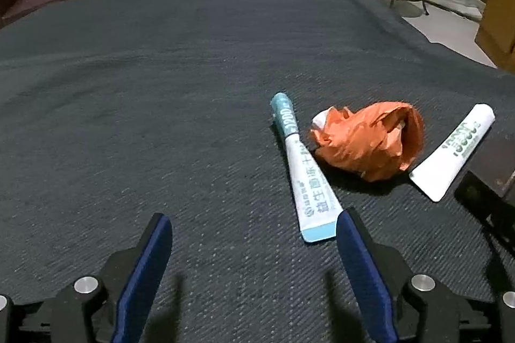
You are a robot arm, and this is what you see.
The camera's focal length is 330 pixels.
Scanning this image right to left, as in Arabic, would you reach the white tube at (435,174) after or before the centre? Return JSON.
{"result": "before"}

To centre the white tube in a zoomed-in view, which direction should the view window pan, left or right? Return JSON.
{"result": "right"}

